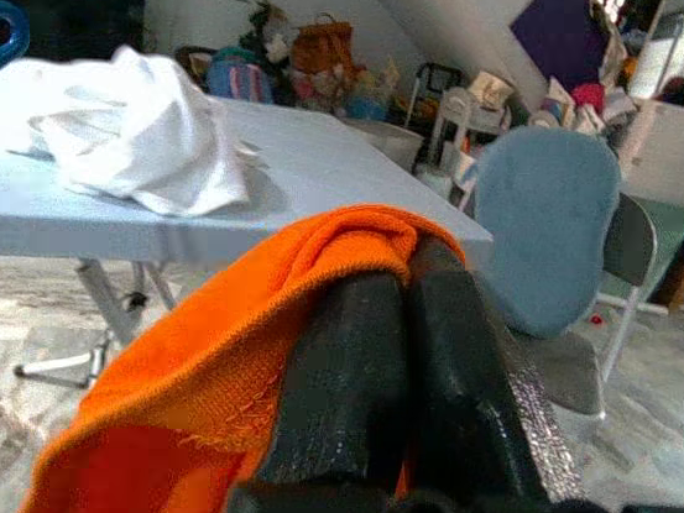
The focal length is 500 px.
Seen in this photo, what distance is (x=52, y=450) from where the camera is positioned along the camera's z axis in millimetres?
92

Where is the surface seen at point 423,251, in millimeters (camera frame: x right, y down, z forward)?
(14, -1, 83)

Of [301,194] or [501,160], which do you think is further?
[501,160]

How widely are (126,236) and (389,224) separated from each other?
0.411 meters

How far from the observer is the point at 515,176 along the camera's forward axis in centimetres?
108.8

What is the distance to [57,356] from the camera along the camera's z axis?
129.7 cm

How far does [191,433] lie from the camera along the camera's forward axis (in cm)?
8.5

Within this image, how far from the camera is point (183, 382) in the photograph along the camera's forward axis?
77 millimetres

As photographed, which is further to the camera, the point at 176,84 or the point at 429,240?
the point at 176,84

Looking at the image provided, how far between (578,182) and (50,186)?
98.3cm

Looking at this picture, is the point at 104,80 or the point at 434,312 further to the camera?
the point at 104,80

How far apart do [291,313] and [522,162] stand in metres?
1.119

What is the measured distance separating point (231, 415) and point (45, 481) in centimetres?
4.2

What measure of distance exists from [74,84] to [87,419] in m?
0.558

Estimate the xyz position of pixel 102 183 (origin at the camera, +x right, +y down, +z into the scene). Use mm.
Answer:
(-224, -68, 465)

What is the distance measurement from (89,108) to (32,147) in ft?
0.248

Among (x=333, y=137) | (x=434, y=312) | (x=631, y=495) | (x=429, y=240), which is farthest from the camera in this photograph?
(x=631, y=495)

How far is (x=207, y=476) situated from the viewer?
91 millimetres

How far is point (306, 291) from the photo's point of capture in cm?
7.1

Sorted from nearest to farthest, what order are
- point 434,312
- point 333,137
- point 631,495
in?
point 434,312 < point 333,137 < point 631,495

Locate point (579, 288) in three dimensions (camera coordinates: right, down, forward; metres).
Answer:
(0.500, 0.067, 1.044)

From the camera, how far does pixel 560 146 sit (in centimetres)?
108.4

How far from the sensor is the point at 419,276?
0.075 meters
